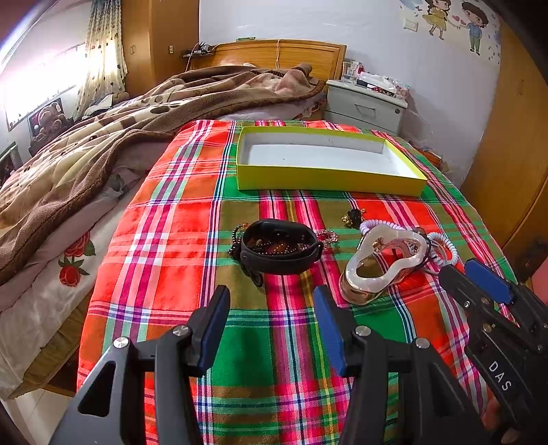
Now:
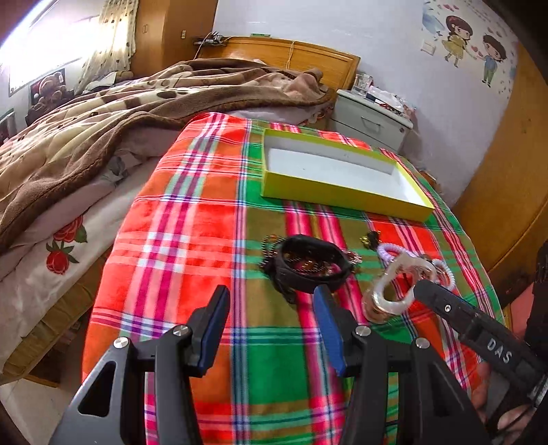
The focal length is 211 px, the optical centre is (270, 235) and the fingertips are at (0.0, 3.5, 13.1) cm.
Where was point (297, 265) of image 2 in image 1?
[268, 249]
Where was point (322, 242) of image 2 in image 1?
[294, 225]
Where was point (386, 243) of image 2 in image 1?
[371, 220]
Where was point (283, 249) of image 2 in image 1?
[251, 235]
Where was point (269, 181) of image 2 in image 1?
[243, 174]
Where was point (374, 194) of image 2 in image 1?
[359, 172]
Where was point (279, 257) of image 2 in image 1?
[242, 242]
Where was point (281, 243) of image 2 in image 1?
[248, 229]
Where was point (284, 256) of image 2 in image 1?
[254, 241]
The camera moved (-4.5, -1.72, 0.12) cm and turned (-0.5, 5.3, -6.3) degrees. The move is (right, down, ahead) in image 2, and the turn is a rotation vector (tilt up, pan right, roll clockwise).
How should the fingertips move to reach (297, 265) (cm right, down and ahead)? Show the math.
Same point in image 1: (268, 249)
Lens distortion: small
Without the rotation = (268, 249) rotated by (0.5, -5.3, 6.3) degrees = (247, 246)
Parallax in x = 247 - 297 = -50 px
Pixels from centre = 247 - 270 = -23 px
Depth = (focal length * move right - pixels from centre * move ahead) / parallax = (211 * (-4.5) - (-23) * 0.12) / (-50) = (-949.5 - (-2.76)) / (-50) = -946.74 / (-50) = 18.9 cm
Right of the camera = (x - centre x) * depth / focal length = (297 - 270) * 18.9 / 211 = 2.4 cm
Down from the camera = (y - centre y) * depth / focal length = (265 - 235) * 18.9 / 211 = 2.7 cm
From the fingertips = (right, down, depth) - fingertips = (2.4, 2.7, 18.9) - (0.0, 3.5, 13.1) = (2.4, -0.8, 5.8) cm
Would the fingertips close on that exact spot? no
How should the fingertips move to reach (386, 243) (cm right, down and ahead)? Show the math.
Same point in image 1: (371, 220)
Lens distortion: too large to triangulate
Depth by eye ≈ 22.4 cm
Right of the camera ≈ 13.7 cm
Down from the camera ≈ 1.0 cm
From the fingertips = (right, down, depth) - fingertips = (13.7, 1.0, 22.4) - (0.0, 3.5, 13.1) = (13.7, -2.5, 9.3) cm
Would the fingertips close on that exact spot? no
